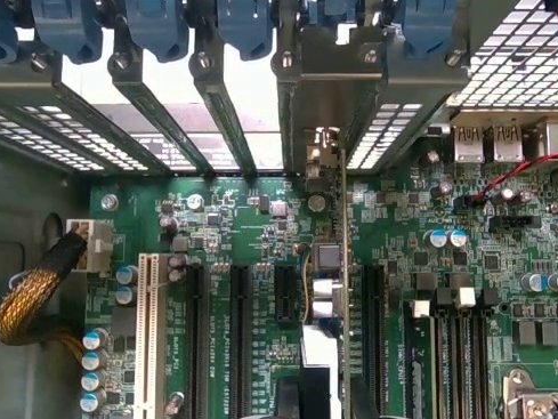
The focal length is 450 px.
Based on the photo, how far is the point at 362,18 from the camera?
0.108 metres

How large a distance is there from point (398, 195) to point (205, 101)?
0.401ft

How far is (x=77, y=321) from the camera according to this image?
0.210 meters

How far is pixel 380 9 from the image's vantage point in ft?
0.348

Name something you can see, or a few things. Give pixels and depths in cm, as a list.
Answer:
- gpu [322,285]: 14.8 cm
- green motherboard [229,218]: 21.7 cm

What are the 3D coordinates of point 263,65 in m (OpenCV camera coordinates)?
(-0.004, -0.036, 0.113)

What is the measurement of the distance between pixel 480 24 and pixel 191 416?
192 millimetres

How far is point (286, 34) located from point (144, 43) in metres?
0.033

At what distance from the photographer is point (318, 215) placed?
0.217 m

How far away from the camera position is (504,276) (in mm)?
209

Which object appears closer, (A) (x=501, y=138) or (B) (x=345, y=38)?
(B) (x=345, y=38)

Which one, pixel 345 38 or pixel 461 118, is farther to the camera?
pixel 461 118

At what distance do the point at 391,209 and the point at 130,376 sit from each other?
146 mm

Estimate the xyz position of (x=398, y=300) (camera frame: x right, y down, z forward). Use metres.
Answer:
(0.056, 0.043, 0.209)

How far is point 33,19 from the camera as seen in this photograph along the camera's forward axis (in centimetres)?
11.0

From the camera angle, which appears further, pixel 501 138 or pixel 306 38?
pixel 501 138

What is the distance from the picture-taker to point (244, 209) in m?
0.218

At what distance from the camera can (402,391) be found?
20.3 centimetres
